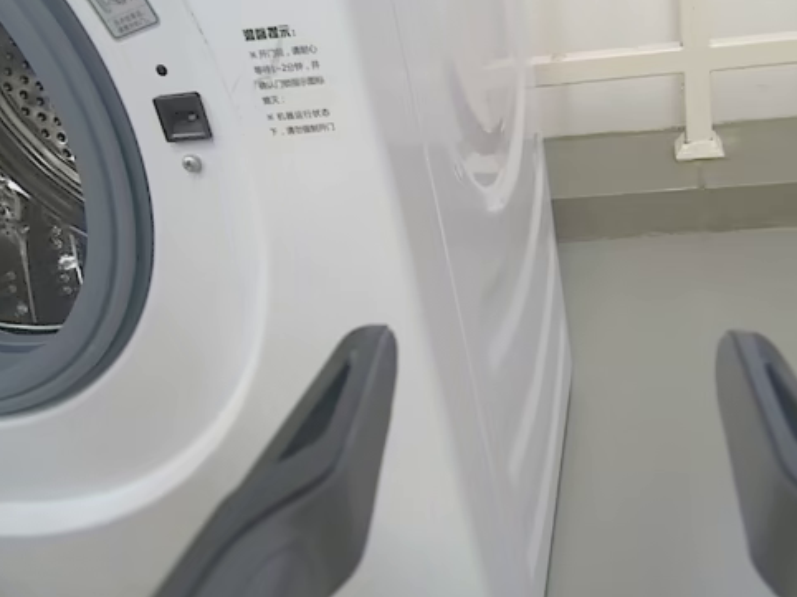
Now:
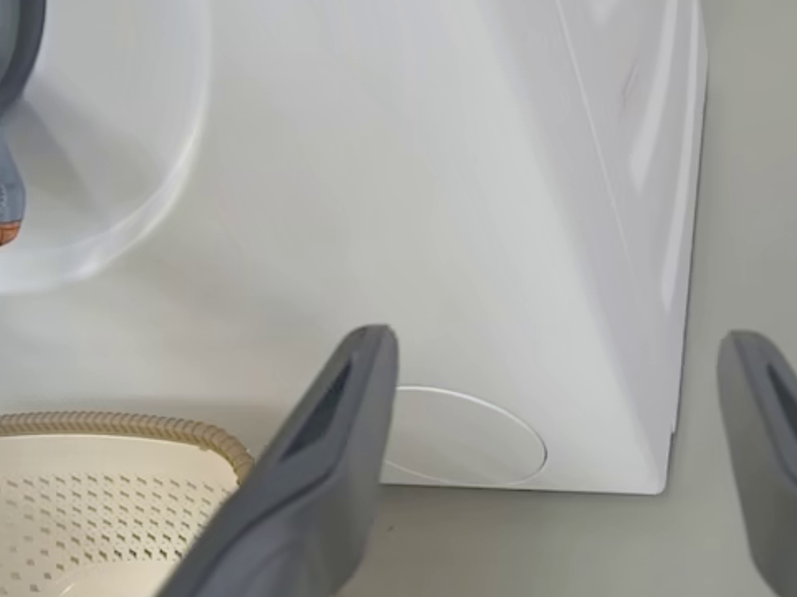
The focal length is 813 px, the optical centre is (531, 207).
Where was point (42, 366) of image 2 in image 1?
out of view
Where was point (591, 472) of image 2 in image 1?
out of view
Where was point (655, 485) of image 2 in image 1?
out of view
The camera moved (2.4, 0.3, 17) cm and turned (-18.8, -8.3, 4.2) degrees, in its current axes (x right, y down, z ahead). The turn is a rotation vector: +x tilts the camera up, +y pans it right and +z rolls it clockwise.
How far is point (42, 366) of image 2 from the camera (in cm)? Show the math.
In image 1: out of view, so can't triangulate
Depth by eye: about 42.7 cm
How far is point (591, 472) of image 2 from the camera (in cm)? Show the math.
In image 1: out of view, so can't triangulate
Depth by eye: about 41.1 cm
